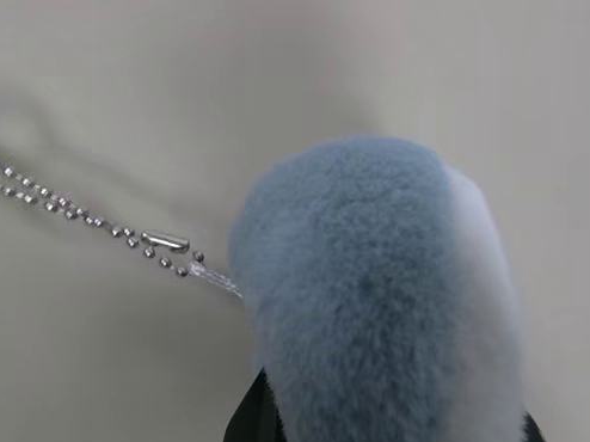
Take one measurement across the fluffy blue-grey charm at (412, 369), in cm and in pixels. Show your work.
True size ≈ 3.4 cm
Edges: (279, 408), (520, 338)
Size in the image = √((520 − 279)² + (408 − 338)²) = 251 px
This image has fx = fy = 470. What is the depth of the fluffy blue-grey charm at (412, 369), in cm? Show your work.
Depth = focal length × true size / size in the image = 470 × 3.4 / 251 = 6.4 cm
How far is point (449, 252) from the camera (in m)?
0.063
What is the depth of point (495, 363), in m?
0.061
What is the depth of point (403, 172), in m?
0.069
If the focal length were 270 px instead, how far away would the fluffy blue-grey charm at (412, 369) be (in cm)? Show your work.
Depth = focal length × true size / size in the image = 270 × 3.4 / 251 = 3.7 cm
